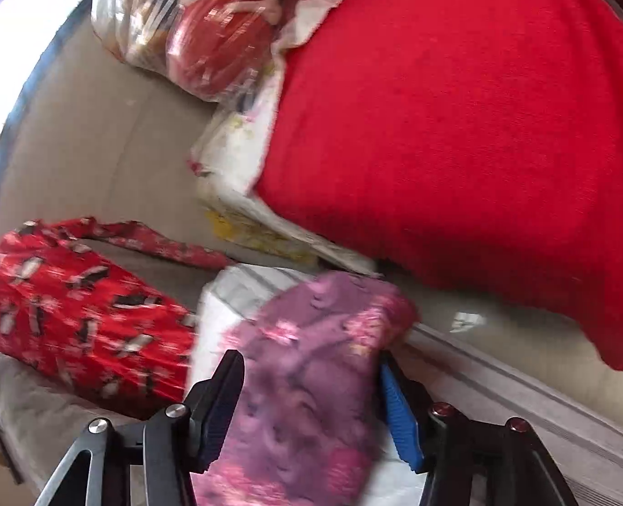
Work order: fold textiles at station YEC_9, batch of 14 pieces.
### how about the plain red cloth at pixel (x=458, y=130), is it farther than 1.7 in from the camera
yep

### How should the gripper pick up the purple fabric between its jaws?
Close the jaws gently around a fold of the fabric and lift it slowly so it doesn't slip or snag.

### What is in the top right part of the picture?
It's a large piece of plain red cloth draped over something.

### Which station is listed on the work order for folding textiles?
The work order lists station YEC_9.

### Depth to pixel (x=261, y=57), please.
9.9 in

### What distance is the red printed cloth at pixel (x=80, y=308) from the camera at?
8.8 in

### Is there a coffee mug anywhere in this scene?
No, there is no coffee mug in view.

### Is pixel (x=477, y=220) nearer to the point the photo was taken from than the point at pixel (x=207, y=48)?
yep

